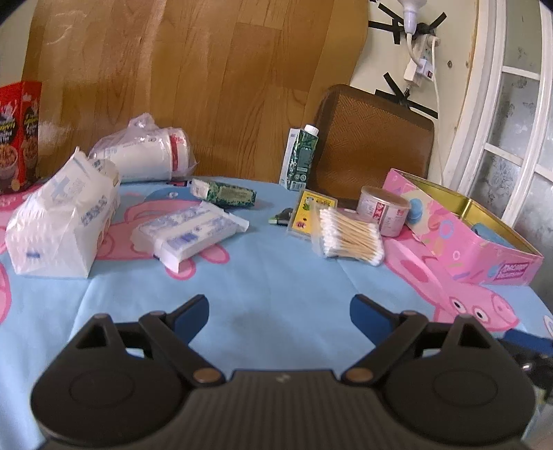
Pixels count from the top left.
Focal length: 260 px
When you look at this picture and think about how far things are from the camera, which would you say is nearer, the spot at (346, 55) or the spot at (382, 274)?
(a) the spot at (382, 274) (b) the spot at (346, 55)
a
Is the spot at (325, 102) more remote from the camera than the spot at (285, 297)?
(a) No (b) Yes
b
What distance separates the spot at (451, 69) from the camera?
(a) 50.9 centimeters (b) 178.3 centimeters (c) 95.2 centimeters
a
